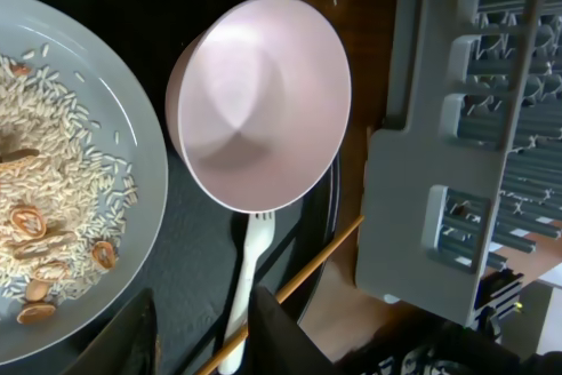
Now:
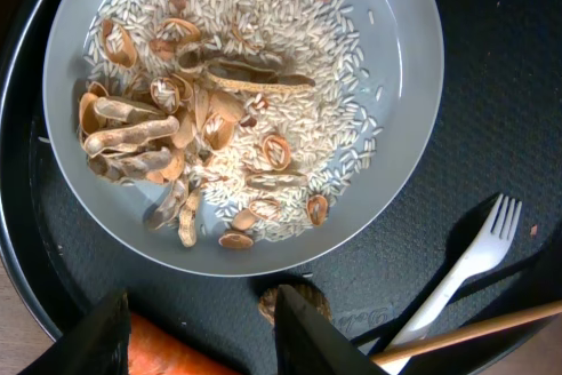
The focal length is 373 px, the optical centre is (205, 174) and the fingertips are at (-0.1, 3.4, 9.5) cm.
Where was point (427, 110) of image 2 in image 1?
[155, 141]
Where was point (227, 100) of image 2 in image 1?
out of view
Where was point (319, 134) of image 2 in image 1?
[70, 190]
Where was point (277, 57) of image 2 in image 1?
out of view
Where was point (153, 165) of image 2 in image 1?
out of view
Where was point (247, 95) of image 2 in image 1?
out of view
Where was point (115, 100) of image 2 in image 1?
out of view
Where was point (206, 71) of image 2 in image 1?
out of view
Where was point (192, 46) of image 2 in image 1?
out of view
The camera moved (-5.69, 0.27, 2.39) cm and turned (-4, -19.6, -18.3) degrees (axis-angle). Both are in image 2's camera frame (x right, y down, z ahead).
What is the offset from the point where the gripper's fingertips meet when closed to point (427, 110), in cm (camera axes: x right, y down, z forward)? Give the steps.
Same point in image 1: (155, 141)
Lens distortion: small
Corrected for the turn = (155, 141) rotated by (4, 19.6, 18.3) degrees = (300, 120)
Disparity in x = 300 - 427 = -127 px
Pixels from centre = 300 - 205 = 95 px
Depth = (focal length * move right - pixels from centre * move ahead) / disparity = (373 * (-5.69) - 95 * 2.39) / (-127) = (-2122.37 - 227.05) / (-127) = -2349.42 / (-127) = 18.5 cm
Right of the camera ≈ 11.2 cm
Down from the camera ≈ -3.2 cm
From the fingertips = (right, down, depth) - fingertips = (11.2, -3.2, 18.5) - (-0.1, 3.4, 9.5) = (11.3, -6.6, 9.0) cm
Between the fingers? no
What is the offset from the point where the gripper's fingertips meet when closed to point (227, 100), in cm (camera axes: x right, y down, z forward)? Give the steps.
Same point in image 1: out of view, so can't triangulate
Depth by eye ≈ 16.2 cm
Right of the camera = (x - centre x) * depth / focal length = (227 - 205) * 16.2 / 373 = 1.0 cm
Down from the camera = (y - centre y) * depth / focal length = (100 - 174) * 16.2 / 373 = -3.2 cm
From the fingertips = (right, down, depth) - fingertips = (1.0, -3.2, 16.2) - (-0.1, 3.4, 9.5) = (1.1, -6.6, 6.7) cm
Between the fingers? no
